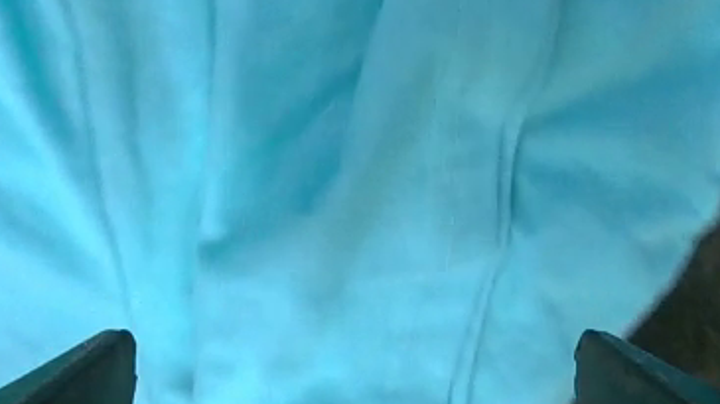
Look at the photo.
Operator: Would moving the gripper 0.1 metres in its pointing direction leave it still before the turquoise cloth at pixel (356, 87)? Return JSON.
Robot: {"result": false}
